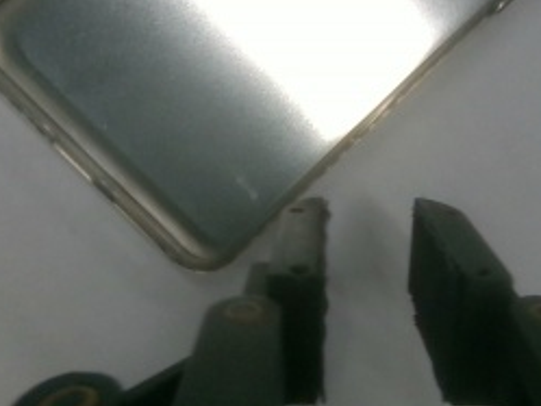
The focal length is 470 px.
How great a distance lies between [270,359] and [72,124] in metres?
0.081

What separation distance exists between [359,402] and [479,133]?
76 mm

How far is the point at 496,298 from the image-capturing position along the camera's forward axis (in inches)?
2.59

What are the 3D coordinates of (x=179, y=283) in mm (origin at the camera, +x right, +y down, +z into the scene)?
(-22, 20, 119)

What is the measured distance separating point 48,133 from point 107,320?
0.046m

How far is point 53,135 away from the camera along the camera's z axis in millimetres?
116

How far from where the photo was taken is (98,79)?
0.378 ft

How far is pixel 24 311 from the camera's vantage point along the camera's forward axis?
11.9 cm

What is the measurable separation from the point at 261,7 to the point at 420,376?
10.1cm

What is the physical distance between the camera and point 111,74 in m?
0.115

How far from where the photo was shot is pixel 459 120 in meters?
0.116

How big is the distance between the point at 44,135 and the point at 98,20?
0.030 metres

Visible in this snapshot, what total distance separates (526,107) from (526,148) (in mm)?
11

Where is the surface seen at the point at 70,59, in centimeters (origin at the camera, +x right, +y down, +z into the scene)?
(-4.6, -3.3, 11.5)

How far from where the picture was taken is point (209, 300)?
0.119 metres

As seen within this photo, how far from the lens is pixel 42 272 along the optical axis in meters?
0.119

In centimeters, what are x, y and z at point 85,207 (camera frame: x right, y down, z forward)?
(-4.3, 0.1, 11.8)

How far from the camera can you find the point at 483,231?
0.383 ft
